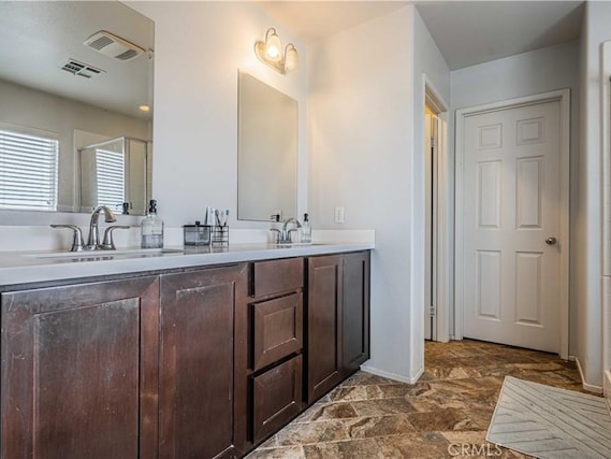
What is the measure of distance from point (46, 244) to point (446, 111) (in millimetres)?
3056

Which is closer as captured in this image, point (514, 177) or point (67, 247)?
point (67, 247)

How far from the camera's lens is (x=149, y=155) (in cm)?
159

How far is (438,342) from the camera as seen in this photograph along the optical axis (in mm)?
2980

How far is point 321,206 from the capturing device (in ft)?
8.44

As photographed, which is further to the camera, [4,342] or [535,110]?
[535,110]

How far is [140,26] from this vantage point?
1.56 metres

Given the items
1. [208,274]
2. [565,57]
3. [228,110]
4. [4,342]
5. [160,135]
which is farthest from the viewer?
[565,57]

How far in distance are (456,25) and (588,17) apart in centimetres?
75

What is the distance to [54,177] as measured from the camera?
1.28 meters

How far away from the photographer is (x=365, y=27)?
7.70 ft

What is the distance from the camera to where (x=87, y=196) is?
54.5 inches

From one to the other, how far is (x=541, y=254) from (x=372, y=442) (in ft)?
7.04

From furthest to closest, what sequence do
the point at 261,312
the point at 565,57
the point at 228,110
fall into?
the point at 565,57
the point at 228,110
the point at 261,312

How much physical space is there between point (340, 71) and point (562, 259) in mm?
2235

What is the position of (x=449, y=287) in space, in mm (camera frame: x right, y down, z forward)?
(1305, 526, 3058)

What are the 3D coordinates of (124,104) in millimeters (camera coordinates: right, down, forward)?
(-808, -555, 1506)

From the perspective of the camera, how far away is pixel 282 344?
1506mm

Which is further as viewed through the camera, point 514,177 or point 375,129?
point 514,177

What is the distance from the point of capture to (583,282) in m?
2.13

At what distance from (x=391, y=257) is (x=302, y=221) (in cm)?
73

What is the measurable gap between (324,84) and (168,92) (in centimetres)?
130

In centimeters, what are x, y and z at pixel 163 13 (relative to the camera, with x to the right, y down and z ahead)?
(-69, -105, 164)
